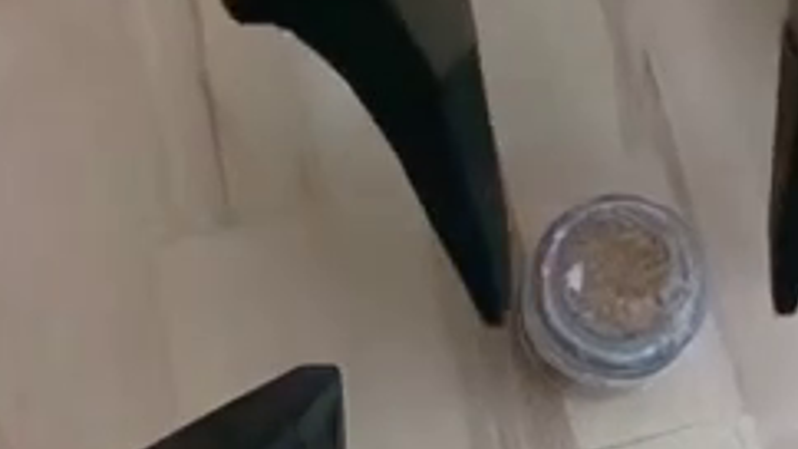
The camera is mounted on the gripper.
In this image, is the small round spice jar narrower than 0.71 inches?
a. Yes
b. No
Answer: b
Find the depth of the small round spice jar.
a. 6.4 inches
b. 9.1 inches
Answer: b
